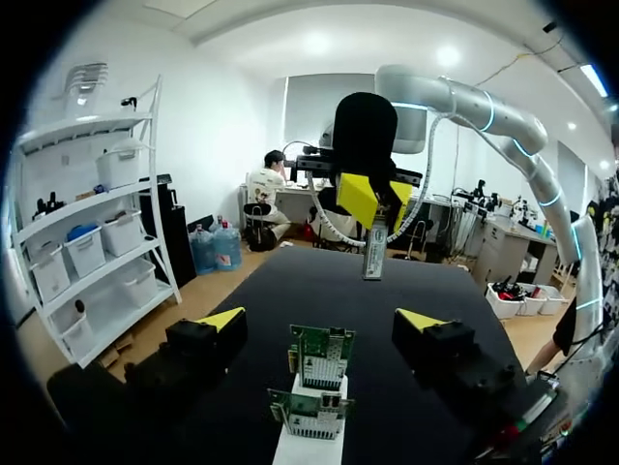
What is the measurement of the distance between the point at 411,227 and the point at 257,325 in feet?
6.649

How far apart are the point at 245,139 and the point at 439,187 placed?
9.532 ft

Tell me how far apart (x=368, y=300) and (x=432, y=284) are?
222 millimetres

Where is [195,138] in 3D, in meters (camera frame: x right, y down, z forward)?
(-1.373, -1.101, 1.773)

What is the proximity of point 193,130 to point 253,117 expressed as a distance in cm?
113.6

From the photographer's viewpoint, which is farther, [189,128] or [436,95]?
[189,128]

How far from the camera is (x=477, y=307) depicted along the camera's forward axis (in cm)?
39.5

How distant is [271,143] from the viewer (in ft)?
9.974

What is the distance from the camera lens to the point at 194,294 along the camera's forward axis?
1.475 meters

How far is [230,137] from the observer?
2.274m

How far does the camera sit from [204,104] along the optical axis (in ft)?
5.606

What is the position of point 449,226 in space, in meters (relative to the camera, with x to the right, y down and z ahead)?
(1.689, -0.138, 2.248)

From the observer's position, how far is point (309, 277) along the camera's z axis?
54.9cm

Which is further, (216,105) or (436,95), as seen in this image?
(216,105)

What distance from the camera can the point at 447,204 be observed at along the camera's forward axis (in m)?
2.138

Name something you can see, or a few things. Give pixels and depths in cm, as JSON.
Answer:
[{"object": "optical module", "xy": [374, 247], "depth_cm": 14.8}]

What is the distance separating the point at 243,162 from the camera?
2635 mm

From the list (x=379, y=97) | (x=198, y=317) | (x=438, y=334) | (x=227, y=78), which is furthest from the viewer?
(x=227, y=78)
